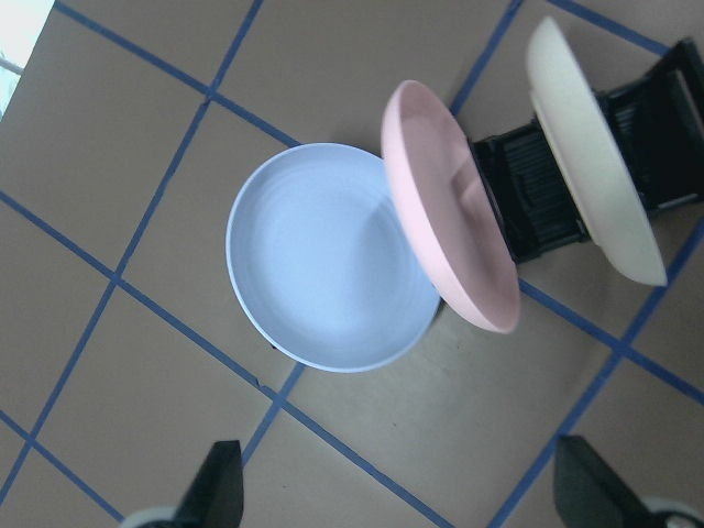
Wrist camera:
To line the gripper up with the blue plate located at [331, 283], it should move 1.4 inches to the left and 0.3 inches up.
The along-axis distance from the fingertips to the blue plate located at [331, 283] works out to 12.4 inches.
